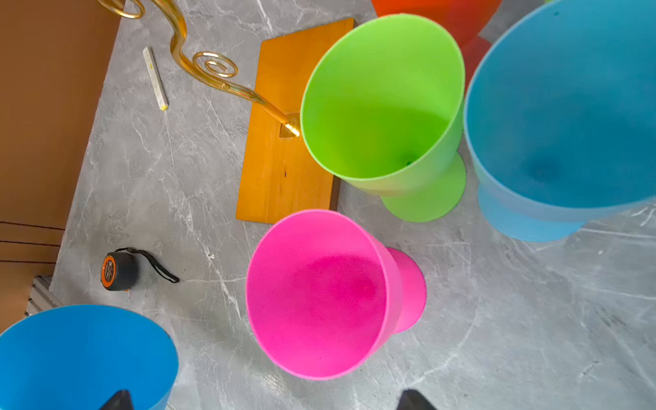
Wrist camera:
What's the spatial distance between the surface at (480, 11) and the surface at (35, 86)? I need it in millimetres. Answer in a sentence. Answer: The distance of the surface at (480, 11) from the surface at (35, 86) is about 719 millimeters.
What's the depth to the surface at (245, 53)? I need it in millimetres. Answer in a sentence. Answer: Measured from the camera, the surface at (245, 53) is 450 millimeters away.
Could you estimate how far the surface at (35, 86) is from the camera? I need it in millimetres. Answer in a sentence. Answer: The surface at (35, 86) sits 536 millimeters from the camera.
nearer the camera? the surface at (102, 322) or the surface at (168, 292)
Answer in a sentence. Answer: Comparing the surface at (102, 322) with the surface at (168, 292), the nearer to the camera is the surface at (102, 322).
